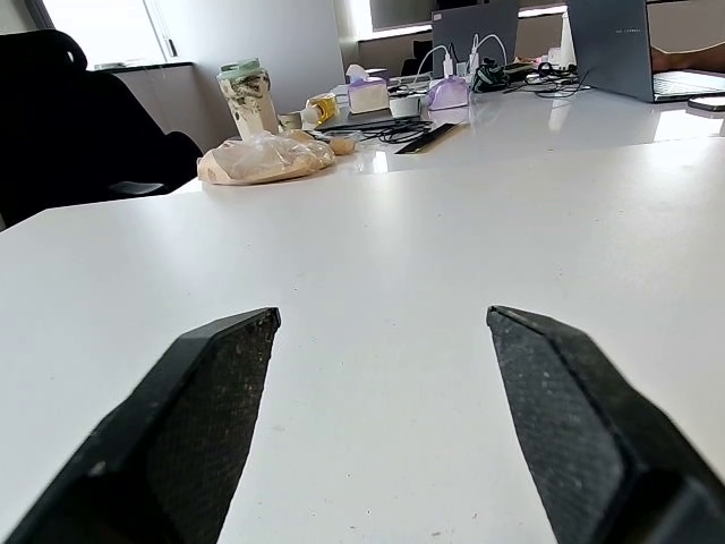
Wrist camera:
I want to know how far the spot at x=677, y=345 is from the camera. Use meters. 0.184 meters
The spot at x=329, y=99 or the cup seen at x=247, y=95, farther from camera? the spot at x=329, y=99
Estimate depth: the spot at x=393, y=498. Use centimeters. 13.7 centimeters
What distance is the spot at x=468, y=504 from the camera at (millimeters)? 132 millimeters
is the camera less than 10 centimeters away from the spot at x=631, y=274 no
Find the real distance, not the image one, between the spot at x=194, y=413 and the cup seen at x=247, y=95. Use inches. 26.1 inches
